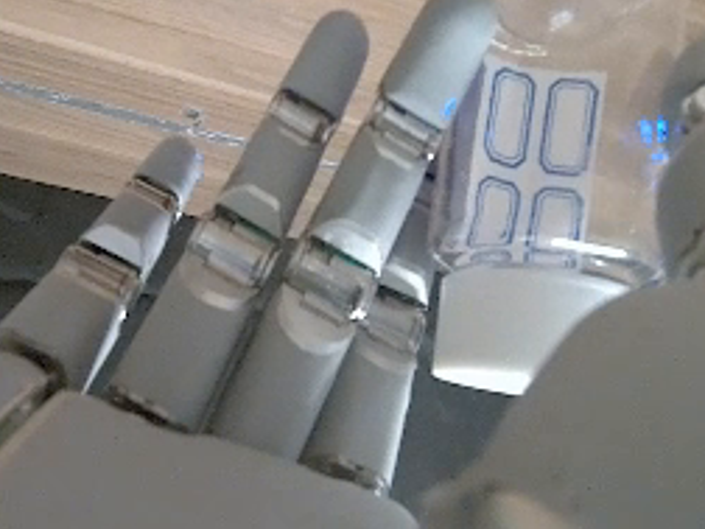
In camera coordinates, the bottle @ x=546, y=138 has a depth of 0.117 m.
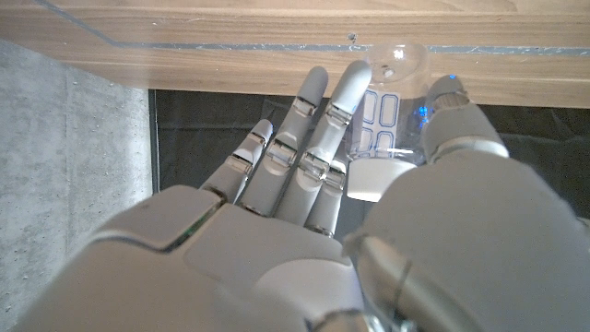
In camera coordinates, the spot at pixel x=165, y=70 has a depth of 0.475 m.
